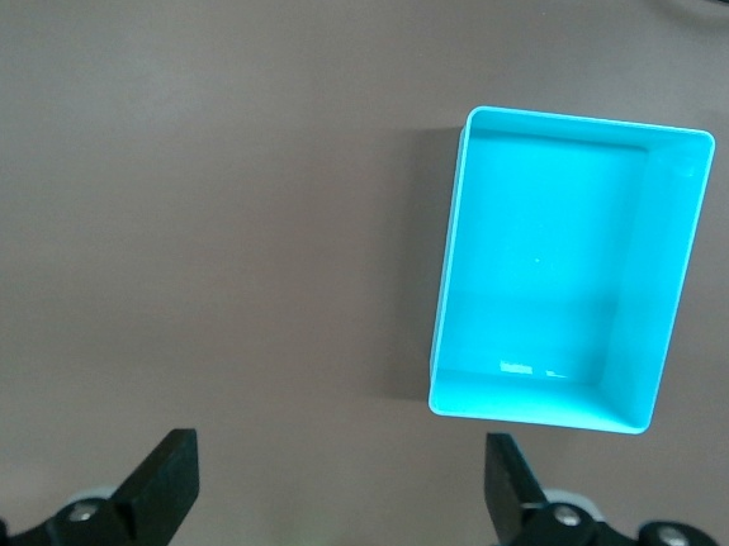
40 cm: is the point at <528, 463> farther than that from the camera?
Yes

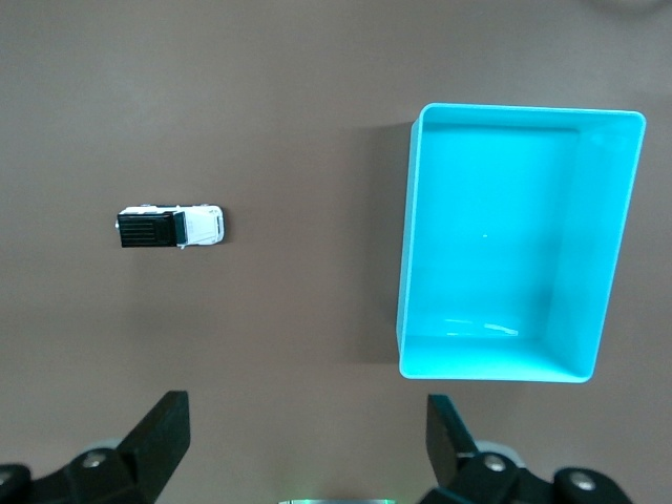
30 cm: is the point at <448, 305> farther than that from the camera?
Yes

